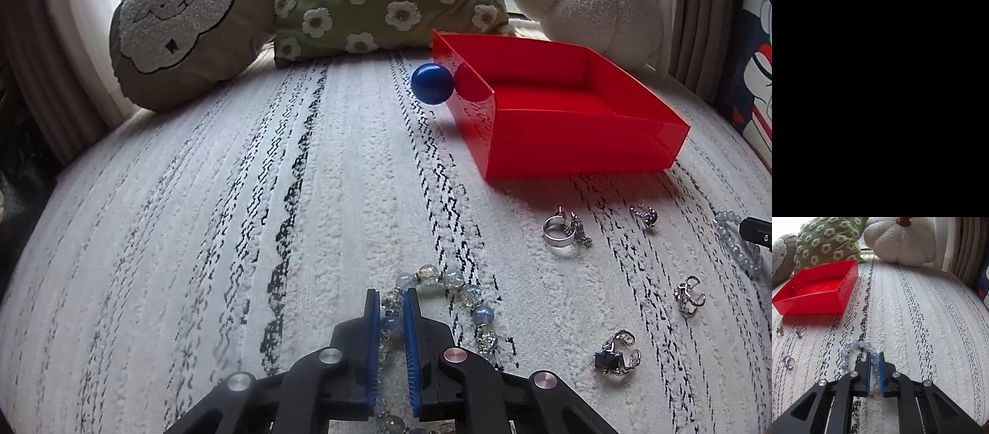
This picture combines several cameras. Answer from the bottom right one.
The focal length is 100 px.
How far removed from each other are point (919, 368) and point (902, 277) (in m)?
0.260

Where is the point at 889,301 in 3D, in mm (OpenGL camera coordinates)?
(18, 48, -208)

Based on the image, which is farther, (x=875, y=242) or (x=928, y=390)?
(x=875, y=242)

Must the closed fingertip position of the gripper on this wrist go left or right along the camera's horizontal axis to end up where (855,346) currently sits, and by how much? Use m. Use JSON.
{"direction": "left", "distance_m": 0.030}

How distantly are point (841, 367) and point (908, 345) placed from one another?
0.101 metres

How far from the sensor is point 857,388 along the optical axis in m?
0.062

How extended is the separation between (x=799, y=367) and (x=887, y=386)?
0.473ft

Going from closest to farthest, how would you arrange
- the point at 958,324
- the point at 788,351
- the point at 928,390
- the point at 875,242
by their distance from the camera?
the point at 928,390 → the point at 788,351 → the point at 958,324 → the point at 875,242

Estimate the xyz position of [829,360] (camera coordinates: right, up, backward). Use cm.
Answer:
(-7.2, -5.0, -12.9)

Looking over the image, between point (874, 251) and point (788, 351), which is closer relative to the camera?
point (788, 351)

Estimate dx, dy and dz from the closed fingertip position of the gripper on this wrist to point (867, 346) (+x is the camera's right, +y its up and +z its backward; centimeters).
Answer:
(-1.2, 1.0, -1.3)

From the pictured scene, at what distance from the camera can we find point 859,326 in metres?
0.167

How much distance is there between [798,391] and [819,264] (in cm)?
44.5

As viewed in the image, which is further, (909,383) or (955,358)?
(955,358)

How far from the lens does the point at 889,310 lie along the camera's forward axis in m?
0.192

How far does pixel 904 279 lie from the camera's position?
10.79 inches

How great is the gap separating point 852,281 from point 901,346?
0.185m

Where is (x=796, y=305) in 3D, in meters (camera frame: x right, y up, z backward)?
(-0.172, 0.043, -0.155)

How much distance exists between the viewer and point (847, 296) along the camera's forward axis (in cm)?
20.0

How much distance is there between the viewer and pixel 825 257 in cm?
30.6

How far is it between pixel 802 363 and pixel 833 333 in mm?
75

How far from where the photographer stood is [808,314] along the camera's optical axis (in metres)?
0.183

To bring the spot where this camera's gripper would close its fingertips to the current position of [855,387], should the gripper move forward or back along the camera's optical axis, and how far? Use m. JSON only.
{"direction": "back", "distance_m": 0.066}

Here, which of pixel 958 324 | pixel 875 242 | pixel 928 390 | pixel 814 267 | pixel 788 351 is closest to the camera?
pixel 928 390

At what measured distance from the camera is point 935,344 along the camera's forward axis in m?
0.150

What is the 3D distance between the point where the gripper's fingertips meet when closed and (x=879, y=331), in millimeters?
46

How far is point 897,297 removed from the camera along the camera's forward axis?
0.218 meters
